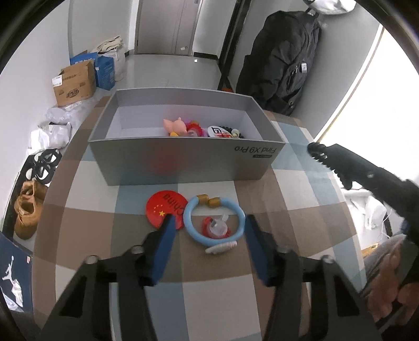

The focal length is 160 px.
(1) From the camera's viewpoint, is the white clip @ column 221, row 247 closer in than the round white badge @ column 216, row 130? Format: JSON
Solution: {"value": true}
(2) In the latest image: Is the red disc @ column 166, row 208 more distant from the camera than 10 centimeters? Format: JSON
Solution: {"value": true}
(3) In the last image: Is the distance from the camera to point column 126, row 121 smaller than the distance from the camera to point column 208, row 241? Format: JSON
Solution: {"value": false}
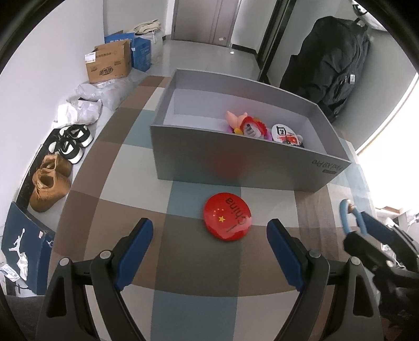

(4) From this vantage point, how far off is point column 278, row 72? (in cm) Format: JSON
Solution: {"value_cm": 95.2}
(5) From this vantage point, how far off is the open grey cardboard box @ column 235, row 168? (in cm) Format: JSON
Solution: {"value_cm": 12.3}
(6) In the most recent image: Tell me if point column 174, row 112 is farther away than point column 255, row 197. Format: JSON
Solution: {"value": true}
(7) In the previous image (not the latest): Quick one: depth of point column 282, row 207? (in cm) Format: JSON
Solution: {"value_cm": 17.5}
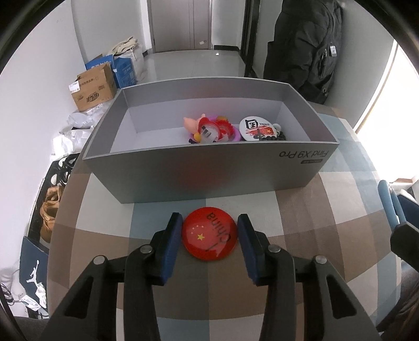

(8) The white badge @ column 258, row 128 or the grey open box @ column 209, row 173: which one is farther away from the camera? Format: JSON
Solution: {"value": "white badge"}
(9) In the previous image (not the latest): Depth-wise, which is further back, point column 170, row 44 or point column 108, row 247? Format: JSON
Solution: {"value": "point column 170, row 44"}
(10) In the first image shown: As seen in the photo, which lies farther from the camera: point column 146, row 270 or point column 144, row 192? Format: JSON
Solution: {"value": "point column 144, row 192"}
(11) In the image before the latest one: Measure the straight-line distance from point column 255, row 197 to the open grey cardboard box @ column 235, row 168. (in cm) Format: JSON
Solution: {"value_cm": 4.3}
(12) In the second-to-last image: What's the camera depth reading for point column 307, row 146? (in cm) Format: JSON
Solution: {"value_cm": 18.7}
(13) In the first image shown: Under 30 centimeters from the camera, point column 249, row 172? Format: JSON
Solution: {"value": true}
